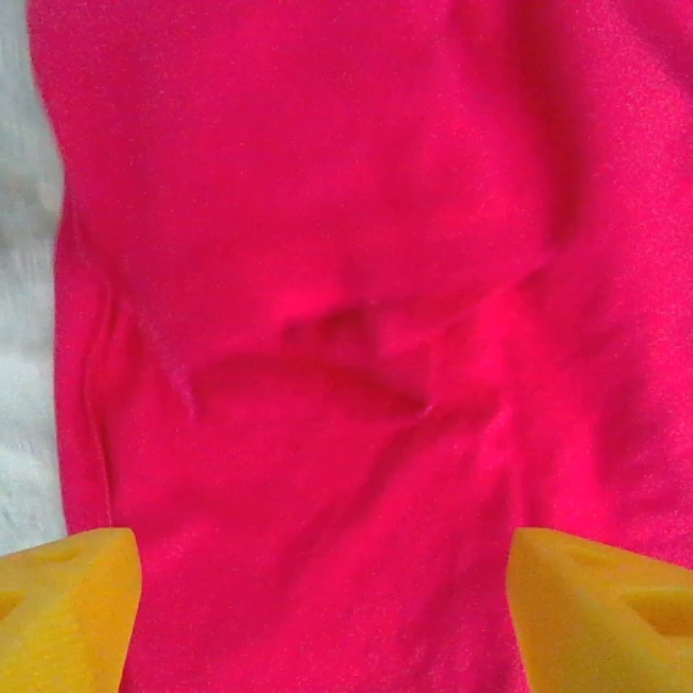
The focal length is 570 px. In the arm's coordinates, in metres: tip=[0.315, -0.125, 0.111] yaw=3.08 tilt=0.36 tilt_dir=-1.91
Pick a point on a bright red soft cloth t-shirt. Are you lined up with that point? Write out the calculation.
Bright red soft cloth t-shirt: at (441, 241)
Where the gripper would land: (291, 422)
Error right in the picture ≈ 0.049 m
Error up in the picture ≈ 0.060 m
Picture right, in the arm's axes = (cos(yaw), sin(yaw)) = (cos(3.08), sin(3.08)) = (-0.998, 0.062)
Picture up, in the arm's axes = (-sin(yaw), cos(yaw)) = (-0.062, -0.998)
Move = error right × picture right + error up × picture up = 0.049 × (-0.998, 0.062) + 0.060 × (-0.062, -0.998) = (-0.053, -0.057) m
Goal = tip + move = (0.315, -0.125) + (-0.053, -0.057) = (0.262, -0.182) m
Length of the move = √((-0.053)² + (-0.057)²) = 0.078 m
Lined up (within 0.02 m)? 0.078 ≥ 0.02, so no
